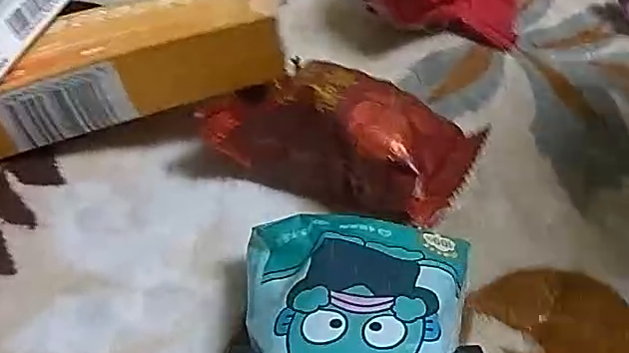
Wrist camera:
camera to the red foil wrapper at column 334, row 133 distance pls
Answer in a sentence.
Answer: That's 0.160 m.
How wide should I open the fingers to get around the red foil wrapper at column 334, row 133? Tell me briefly.
Answer: 0.038 m or so.
Can you tell how far the orange carton at column 129, row 61 is from the camera? Answer in a sentence.
Answer: The camera is 0.156 m from the orange carton at column 129, row 61.
distance the orange carton at column 129, row 61 and the red foil wrapper at column 334, row 133
Tell me briefly.
Answer: Around 0.060 m, point to point.
How big is the red foil wrapper at column 334, row 133 along its longest side? Answer in a sentence.
Answer: That's around 0.068 m.
